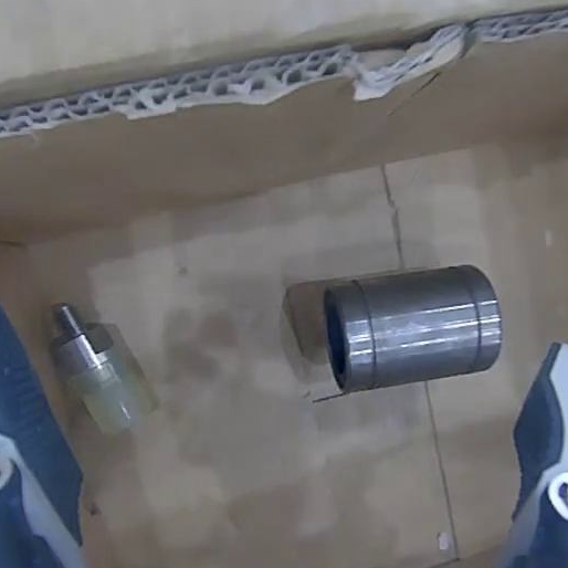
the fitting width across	2.8 centimetres
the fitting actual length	6.1 centimetres
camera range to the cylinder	21.6 centimetres
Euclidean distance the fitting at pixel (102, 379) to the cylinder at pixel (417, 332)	13.0 centimetres
